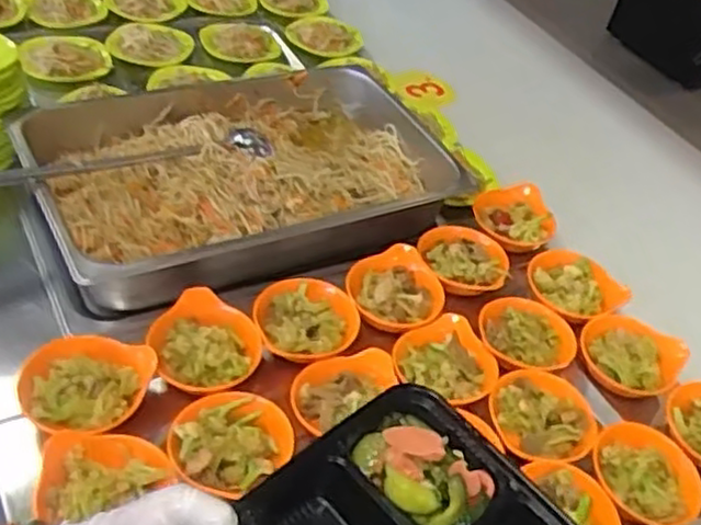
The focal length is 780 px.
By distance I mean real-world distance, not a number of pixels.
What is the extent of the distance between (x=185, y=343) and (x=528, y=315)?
15.86 inches

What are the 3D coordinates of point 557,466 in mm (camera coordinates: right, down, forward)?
(209, 205, 788)

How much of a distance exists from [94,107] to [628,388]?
720mm

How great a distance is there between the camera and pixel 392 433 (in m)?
0.509

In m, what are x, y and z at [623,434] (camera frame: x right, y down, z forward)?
(0.290, 0.183, 0.830)

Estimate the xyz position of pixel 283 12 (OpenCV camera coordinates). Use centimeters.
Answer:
(-11.7, -43.8, 136.5)

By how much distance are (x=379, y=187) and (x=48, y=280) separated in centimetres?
41.9

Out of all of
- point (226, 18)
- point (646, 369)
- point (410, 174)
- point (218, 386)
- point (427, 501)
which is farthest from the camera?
point (226, 18)

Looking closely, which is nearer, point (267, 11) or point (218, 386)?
point (218, 386)

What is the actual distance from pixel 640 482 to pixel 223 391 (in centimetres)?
43.5

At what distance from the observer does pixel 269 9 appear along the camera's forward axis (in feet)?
4.490

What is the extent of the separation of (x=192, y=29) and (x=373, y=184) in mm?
438

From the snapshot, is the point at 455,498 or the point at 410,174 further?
the point at 410,174

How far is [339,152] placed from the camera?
1082mm

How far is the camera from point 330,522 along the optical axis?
50.8 cm

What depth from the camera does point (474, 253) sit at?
98.3 cm

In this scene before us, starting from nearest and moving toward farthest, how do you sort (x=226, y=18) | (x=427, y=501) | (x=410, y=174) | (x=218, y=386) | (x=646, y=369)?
(x=427, y=501)
(x=218, y=386)
(x=646, y=369)
(x=410, y=174)
(x=226, y=18)

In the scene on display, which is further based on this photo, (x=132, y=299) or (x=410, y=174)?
(x=410, y=174)

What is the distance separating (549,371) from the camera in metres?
0.870

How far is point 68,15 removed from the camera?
1.253m

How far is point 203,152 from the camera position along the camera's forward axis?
0.928 m

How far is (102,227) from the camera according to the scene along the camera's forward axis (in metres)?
0.866

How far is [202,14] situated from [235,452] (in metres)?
0.801
